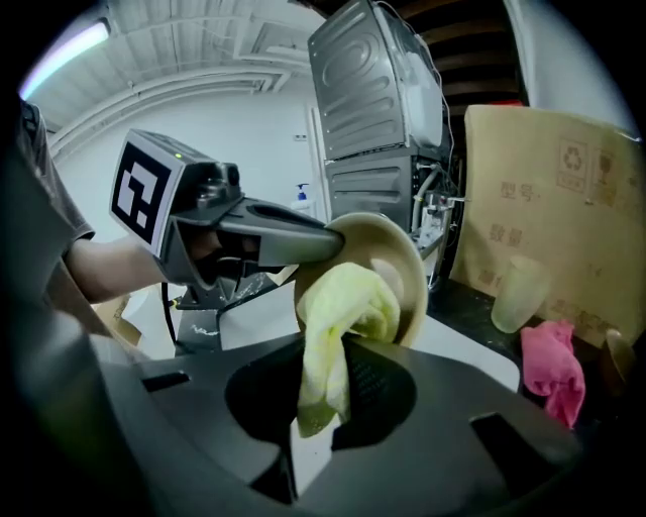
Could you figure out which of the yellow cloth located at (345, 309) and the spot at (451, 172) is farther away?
spot at (451, 172)
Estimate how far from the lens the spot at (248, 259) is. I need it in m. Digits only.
0.111
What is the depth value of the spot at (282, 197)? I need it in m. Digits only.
2.073
